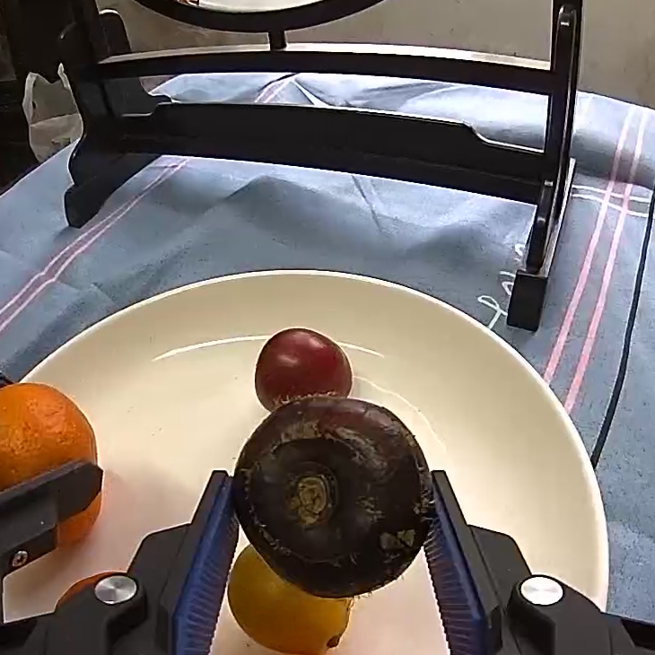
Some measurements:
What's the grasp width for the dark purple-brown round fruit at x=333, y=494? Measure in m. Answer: 0.040 meters.
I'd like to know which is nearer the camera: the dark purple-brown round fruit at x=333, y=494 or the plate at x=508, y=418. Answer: The dark purple-brown round fruit.
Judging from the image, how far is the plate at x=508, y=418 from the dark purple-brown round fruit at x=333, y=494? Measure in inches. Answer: 4.5 inches.
